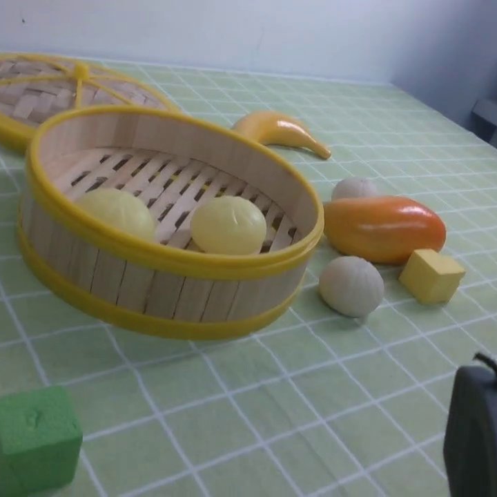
If the left arm grips the basket at (166, 290) across its width and the right arm grips the yellow cube at (431, 275) the same way, which arm's gripper is open narrower, right arm or left arm?
Answer: right arm
Which would more easily pass through a narrow gap, the yellow cube at (431, 275) or the basket at (166, 290)?
Answer: the yellow cube
